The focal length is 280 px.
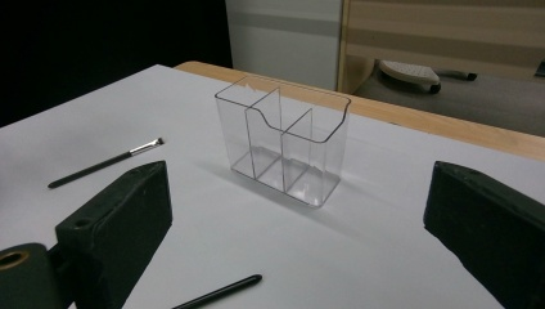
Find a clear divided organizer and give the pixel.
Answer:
(283, 138)

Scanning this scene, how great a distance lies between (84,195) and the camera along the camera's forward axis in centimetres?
33.2

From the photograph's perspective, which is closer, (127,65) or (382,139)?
(382,139)

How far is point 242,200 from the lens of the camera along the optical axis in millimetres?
309

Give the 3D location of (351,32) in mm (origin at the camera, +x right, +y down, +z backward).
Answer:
(398, -605, -1389)

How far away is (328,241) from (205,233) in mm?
120

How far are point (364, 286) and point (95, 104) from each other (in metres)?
0.542

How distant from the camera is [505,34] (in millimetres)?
1066

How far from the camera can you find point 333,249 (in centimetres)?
25.2

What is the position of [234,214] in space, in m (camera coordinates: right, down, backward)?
(-0.039, 0.063, -0.293)

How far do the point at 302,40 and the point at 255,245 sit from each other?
1456mm

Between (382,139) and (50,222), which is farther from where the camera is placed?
(382,139)

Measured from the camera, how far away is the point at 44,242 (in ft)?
0.916

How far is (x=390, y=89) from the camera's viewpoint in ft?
5.764

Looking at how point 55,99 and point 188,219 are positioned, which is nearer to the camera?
point 188,219

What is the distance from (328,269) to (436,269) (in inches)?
3.50

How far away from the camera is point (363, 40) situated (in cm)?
138.0

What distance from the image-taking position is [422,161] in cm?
33.8
